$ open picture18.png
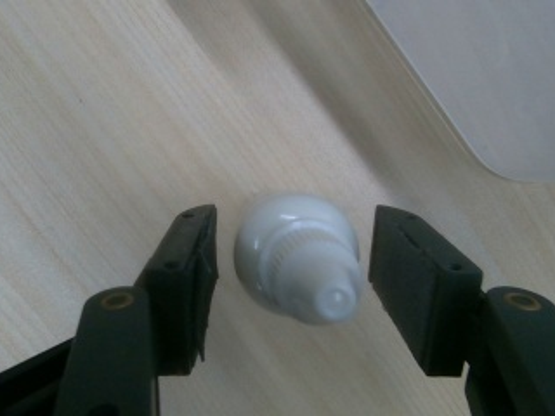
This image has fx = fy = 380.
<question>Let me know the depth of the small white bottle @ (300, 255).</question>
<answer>Roughly 9.4 centimetres from the viewpoint.</answer>
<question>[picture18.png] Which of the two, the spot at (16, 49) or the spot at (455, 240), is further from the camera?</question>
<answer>The spot at (455, 240) is more distant.</answer>
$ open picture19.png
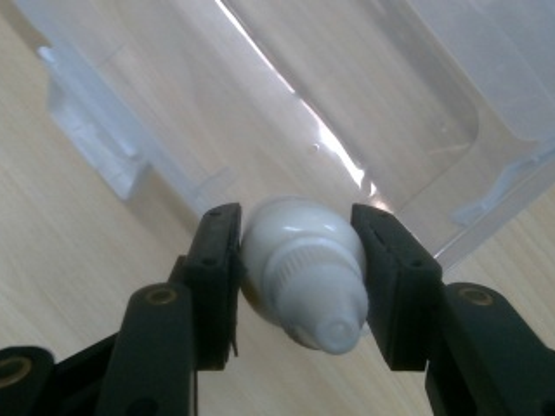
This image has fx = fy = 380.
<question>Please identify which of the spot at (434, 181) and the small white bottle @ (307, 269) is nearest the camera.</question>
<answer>The small white bottle @ (307, 269) is nearer.</answer>
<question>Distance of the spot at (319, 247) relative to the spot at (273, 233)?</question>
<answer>It comes to 1.2 centimetres.</answer>
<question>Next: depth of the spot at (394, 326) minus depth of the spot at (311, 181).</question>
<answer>Roughly -19.1 centimetres.</answer>
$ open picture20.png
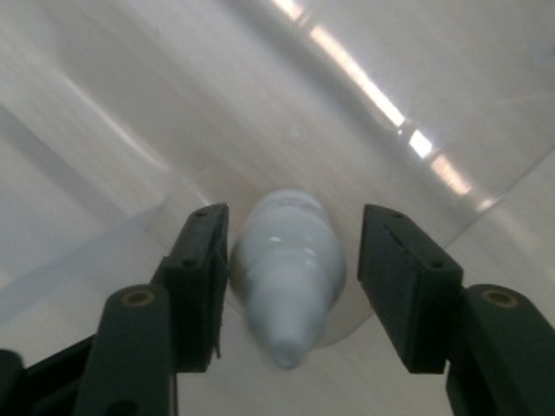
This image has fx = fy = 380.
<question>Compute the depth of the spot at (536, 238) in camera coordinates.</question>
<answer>I'd say 15.1 centimetres.</answer>
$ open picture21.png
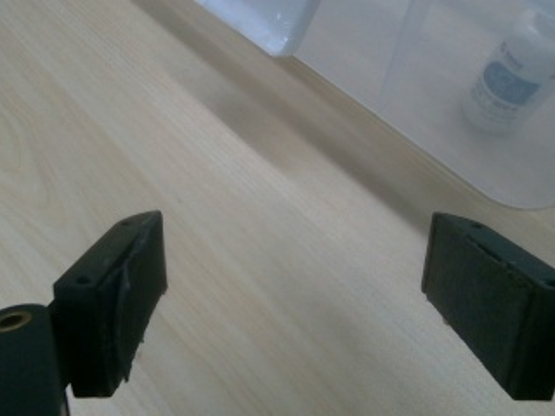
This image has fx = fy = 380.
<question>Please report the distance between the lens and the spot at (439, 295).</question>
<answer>The depth is 9.6 centimetres.</answer>
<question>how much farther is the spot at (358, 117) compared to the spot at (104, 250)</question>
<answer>12.1 centimetres, approximately.</answer>
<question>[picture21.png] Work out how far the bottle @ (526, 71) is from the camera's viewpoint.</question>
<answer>About 15.2 centimetres.</answer>
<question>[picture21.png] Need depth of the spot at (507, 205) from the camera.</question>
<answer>It's roughly 17.9 centimetres from the lens.</answer>
